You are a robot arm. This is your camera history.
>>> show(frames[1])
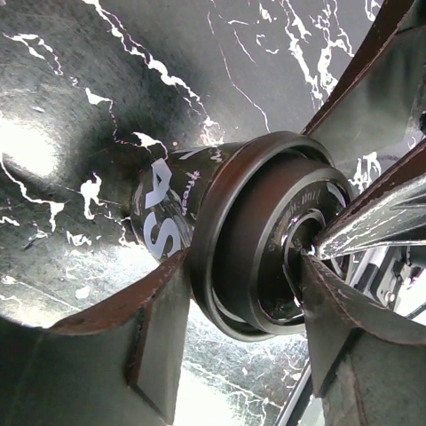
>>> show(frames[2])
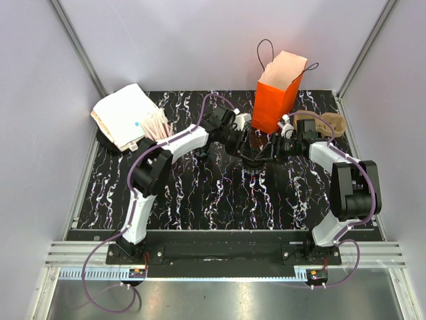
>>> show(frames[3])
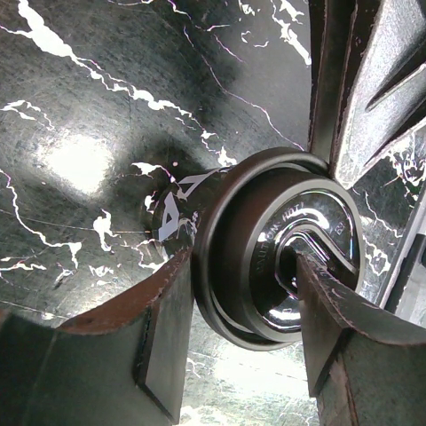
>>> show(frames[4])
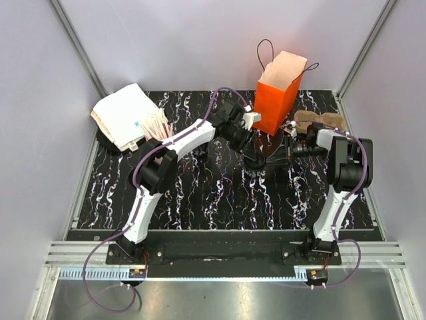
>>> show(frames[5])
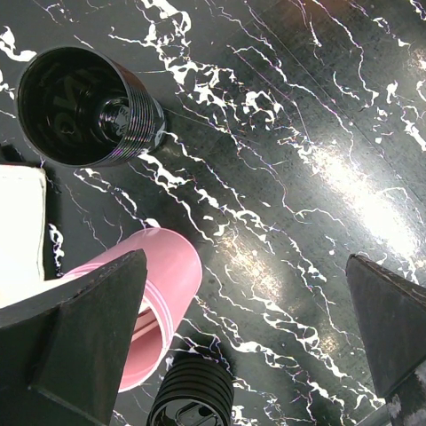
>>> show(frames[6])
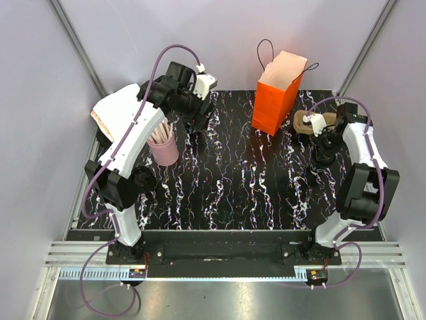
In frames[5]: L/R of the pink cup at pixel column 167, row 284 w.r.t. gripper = Left.
